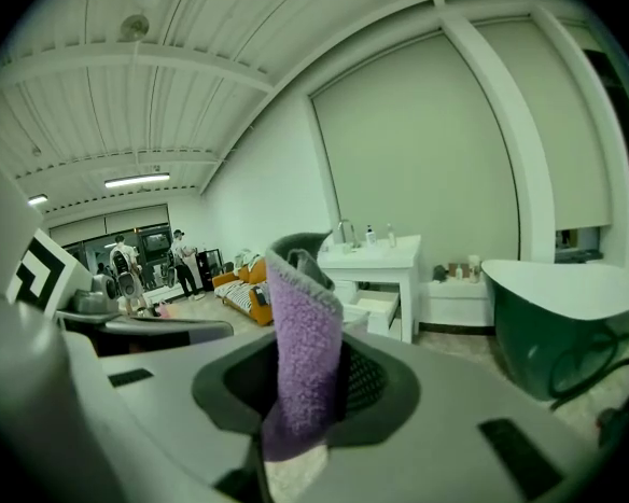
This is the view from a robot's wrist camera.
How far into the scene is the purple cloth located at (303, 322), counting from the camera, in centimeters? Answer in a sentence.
The range from the camera to the purple cloth located at (303, 322) is 6.5 cm.
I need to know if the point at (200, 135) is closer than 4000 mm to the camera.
Yep
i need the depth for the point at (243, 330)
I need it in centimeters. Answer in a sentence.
The point at (243, 330) appears at a camera distance of 174.7 cm.
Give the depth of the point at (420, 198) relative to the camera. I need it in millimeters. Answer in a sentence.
The distance between the lens and the point at (420, 198) is 1125 mm.
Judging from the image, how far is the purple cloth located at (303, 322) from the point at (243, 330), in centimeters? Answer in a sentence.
A straight line from the purple cloth located at (303, 322) to the point at (243, 330) would be 208.4 cm long.
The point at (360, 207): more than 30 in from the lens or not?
Yep
